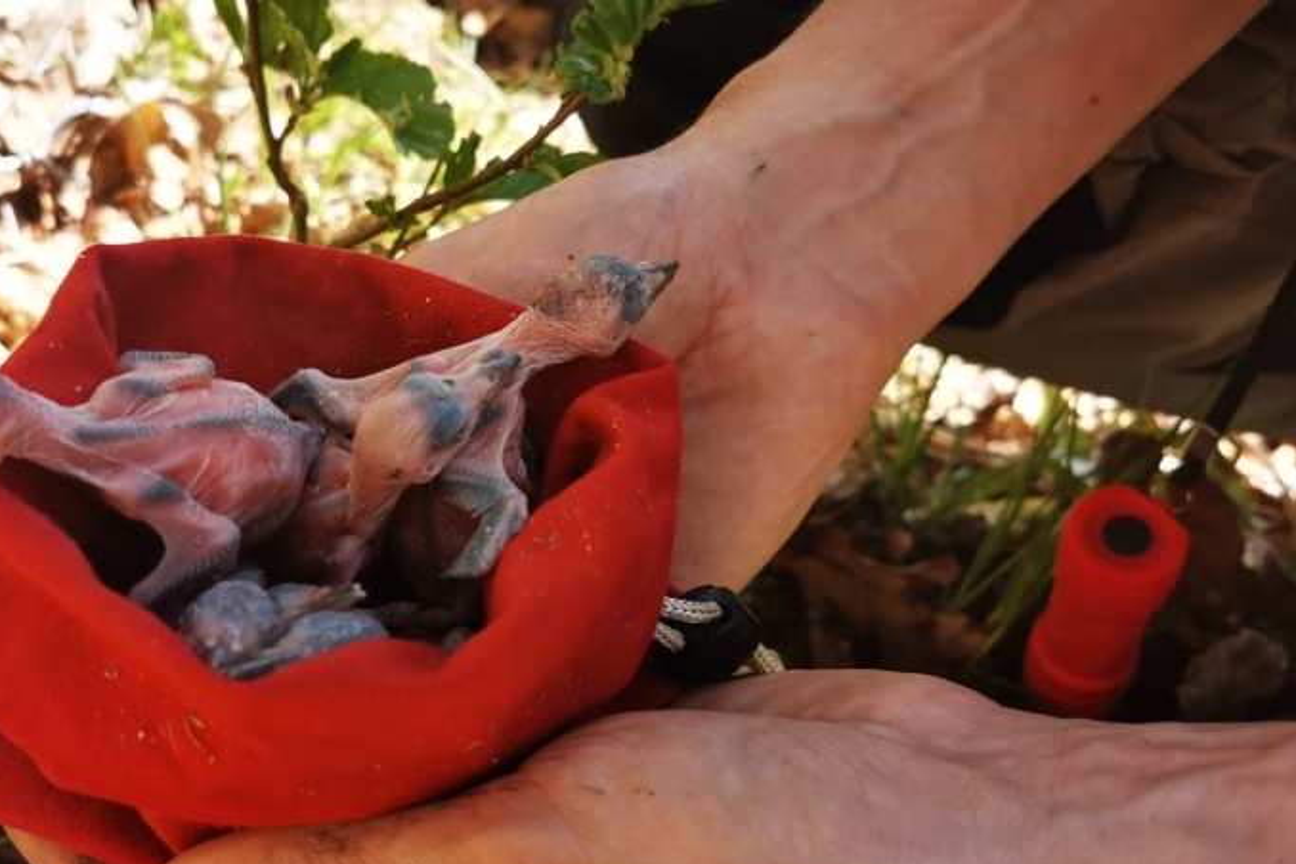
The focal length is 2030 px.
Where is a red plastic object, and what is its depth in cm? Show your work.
Location: (1101, 599)
Edge pixels: (1059, 713), (1142, 494)
Size in pixels = √((1142 − 1059)² + (713 − 494)²) = 234 px
True size ≈ 6.6 cm
Distance from the camera = focal length × true size ÷ size in pixels = 2030 × 6.6 ÷ 234 = 57.3 cm
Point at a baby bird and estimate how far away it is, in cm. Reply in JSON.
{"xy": [109, 448], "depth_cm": 36.6}
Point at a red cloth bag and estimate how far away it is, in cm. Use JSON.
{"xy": [308, 725], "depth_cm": 34.1}
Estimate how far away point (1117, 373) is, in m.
0.713
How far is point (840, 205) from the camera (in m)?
0.538
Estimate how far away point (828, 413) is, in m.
0.531
